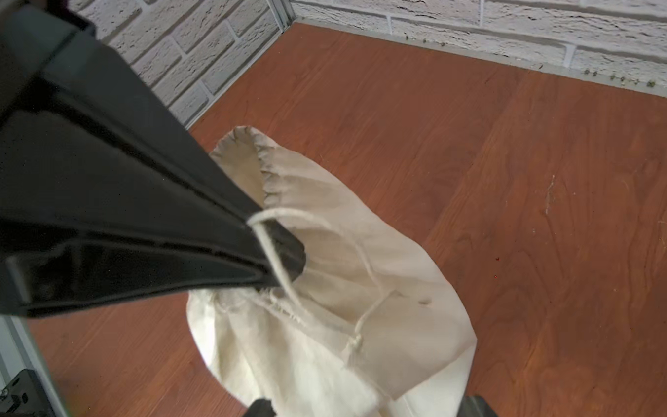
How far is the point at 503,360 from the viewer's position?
0.295 metres

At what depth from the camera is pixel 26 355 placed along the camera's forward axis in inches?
20.00

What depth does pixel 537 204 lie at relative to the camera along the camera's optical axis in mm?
363

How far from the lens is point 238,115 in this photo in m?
0.650

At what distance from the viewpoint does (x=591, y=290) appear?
29.9cm

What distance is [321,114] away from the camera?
57.5 cm

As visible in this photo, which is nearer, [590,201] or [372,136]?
[590,201]

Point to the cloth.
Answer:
(338,374)

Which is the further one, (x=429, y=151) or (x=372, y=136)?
(x=372, y=136)

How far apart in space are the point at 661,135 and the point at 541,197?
0.157 metres

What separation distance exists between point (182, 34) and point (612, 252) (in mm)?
771

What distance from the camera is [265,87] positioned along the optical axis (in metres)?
0.672

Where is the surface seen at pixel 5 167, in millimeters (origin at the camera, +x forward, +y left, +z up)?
(65, 56, 6)

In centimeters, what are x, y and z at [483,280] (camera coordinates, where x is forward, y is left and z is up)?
(34.0, -16.3, -7.3)

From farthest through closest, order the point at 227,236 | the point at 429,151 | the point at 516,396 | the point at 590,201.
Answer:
the point at 429,151, the point at 590,201, the point at 516,396, the point at 227,236

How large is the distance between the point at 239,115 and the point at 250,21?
260 millimetres

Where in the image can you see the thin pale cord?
[354, 343]

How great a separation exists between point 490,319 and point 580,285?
0.095 metres

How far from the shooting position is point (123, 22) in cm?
62.0
